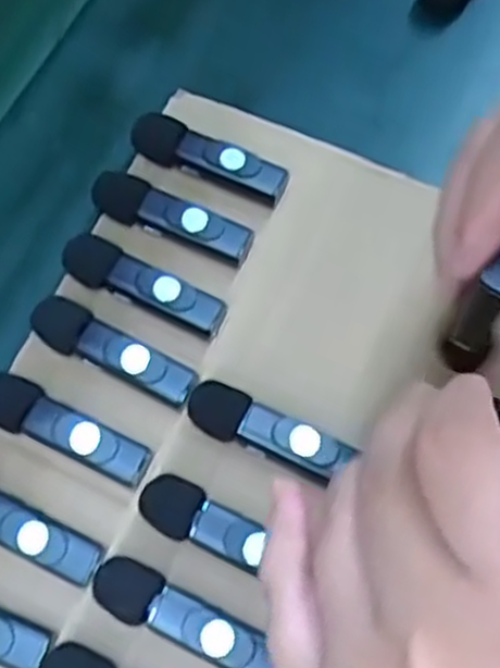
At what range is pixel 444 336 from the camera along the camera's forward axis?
0.277 meters

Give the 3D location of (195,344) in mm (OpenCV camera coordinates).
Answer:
(-21, 4, 326)

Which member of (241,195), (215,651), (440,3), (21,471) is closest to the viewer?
(215,651)

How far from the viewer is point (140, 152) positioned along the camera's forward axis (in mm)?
343

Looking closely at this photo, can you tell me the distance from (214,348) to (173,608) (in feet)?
0.316

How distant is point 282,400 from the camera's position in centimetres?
32.4

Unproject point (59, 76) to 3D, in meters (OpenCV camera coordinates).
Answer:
(-0.085, -0.115, 0.375)

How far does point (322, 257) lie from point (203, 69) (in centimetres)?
10.2

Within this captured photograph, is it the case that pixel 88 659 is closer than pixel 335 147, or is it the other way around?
pixel 88 659

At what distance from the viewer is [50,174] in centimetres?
34.6

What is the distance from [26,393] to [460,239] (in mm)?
162

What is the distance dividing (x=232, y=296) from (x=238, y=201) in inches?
1.56

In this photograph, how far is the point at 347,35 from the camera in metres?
0.372

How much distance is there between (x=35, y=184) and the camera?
34.4cm

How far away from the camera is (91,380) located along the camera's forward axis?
1.039 feet

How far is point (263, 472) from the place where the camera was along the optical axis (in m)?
0.303

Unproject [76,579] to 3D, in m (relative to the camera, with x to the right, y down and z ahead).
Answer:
(-0.057, 0.081, 0.285)

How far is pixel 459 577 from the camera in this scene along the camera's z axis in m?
0.167

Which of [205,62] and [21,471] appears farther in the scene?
[205,62]

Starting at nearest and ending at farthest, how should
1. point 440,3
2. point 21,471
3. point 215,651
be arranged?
point 215,651
point 21,471
point 440,3

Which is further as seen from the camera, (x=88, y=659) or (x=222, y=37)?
(x=222, y=37)

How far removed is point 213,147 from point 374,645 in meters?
0.214
